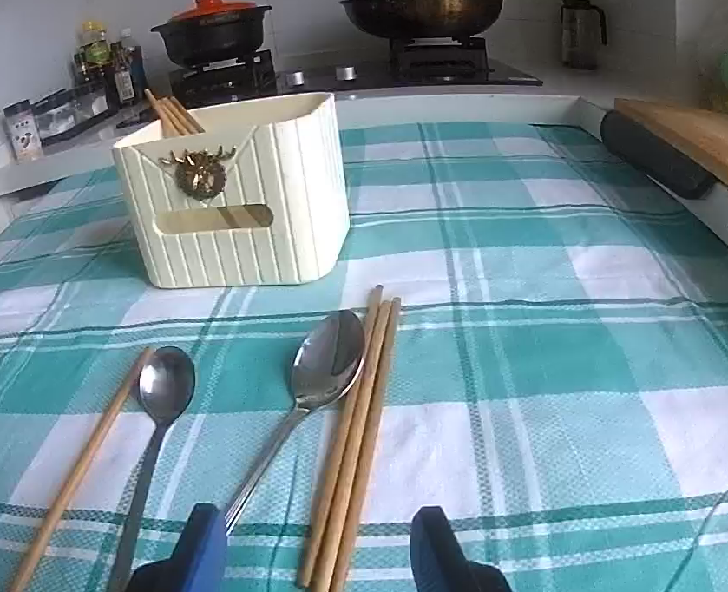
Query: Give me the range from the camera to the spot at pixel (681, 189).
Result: 456 mm
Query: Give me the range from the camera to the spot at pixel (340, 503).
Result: 221 mm
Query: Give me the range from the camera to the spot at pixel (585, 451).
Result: 237 mm
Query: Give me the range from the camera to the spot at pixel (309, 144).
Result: 363 mm
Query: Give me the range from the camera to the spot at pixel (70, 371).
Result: 334 mm
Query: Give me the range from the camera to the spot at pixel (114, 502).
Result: 228 mm
